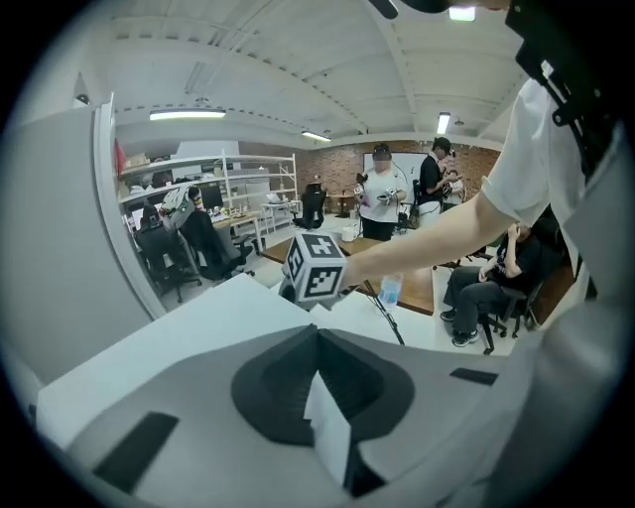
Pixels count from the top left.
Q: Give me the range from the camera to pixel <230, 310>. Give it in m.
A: ~0.167 metres
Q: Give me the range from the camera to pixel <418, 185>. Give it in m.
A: ~1.657 metres
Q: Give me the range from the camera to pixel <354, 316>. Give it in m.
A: ~0.440 metres
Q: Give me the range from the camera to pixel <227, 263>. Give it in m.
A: ~1.354 metres
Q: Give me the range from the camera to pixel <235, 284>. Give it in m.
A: ~0.211 metres
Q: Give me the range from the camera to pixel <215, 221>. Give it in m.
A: ~1.964 metres
